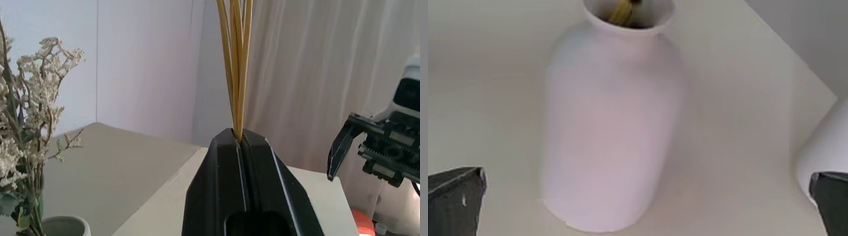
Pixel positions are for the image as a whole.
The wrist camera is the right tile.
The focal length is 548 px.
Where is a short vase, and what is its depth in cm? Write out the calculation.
Location: (607, 134)
Edges: (545, 103), (681, 110)
Span in the image = √((681 - 545)² + (110 - 103)²) = 136 px
True span ≈ 7.1 cm
Depth = focal length · true span / span in the image = 548 · 7.1 / 136 = 28.6 cm
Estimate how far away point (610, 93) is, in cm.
26.0
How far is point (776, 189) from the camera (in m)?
0.380
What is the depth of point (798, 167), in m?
0.379
